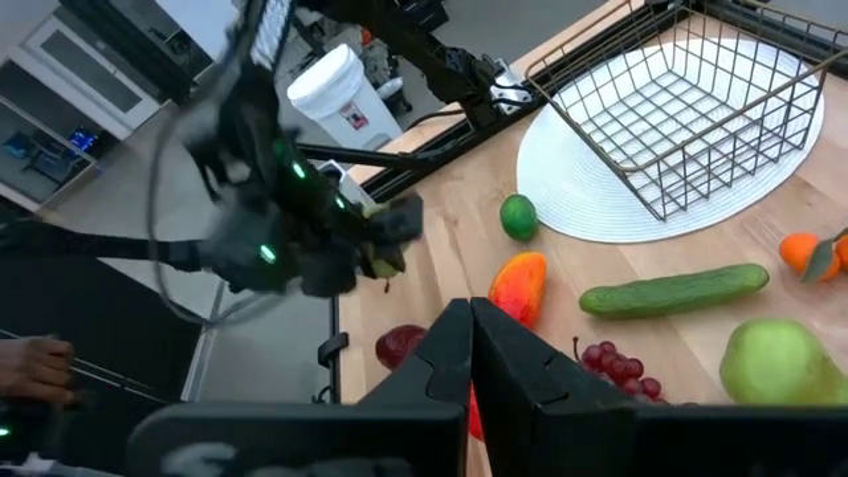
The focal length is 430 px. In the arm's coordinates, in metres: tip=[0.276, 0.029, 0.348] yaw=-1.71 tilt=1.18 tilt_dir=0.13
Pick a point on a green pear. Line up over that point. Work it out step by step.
Green pear: pixel (778, 370)
Going straight down, the gripper lands: below the picture
Offset right in the picture: about 0.100 m
Offset up in the picture: about 0.079 m
Picture right, in the arm's axes = (cos(yaw), sin(yaw)) = (cos(-1.71), sin(-1.71)) = (-0.139, -0.990)
Picture up, in the arm's axes = (-sin(yaw), cos(yaw)) = (0.990, -0.139)
Move = offset right * picture right + offset up * picture up = 0.100 * (-0.139, -0.990) + 0.079 * (0.990, -0.139) = (0.064, -0.110) m
Target = tip + move = (0.276, 0.029) + (0.064, -0.110) = (0.340, -0.081) m
Length of the move = sqrt(0.064^2 + (-0.110)^2) = 0.127 m
Lined up before the move (within 0.02 m)? 0.127 >= 0.02, so no
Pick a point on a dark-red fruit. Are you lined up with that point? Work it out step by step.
Dark-red fruit: pixel (399, 342)
Going straight down, the gripper lands: below the picture
Offset right in the picture: about -0.238 m
Offset up in the picture: about 0.201 m
Picture right, in the arm's axes = (cos(yaw), sin(yaw)) = (cos(-1.71), sin(-1.71)) = (-0.139, -0.990)
Picture up, in the arm's axes = (-sin(yaw), cos(yaw)) = (0.990, -0.139)
Move = offset right * picture right + offset up * picture up = -0.238 * (-0.139, -0.990) + 0.201 * (0.990, -0.139) = (0.232, 0.208) m
Target = tip + move = (0.276, 0.029) + (0.232, 0.208) = (0.508, 0.237) m
Length of the move = sqrt(0.232^2 + 0.208^2) = 0.312 m
Lined up (within 0.02 m)? 0.312 >= 0.02, so no
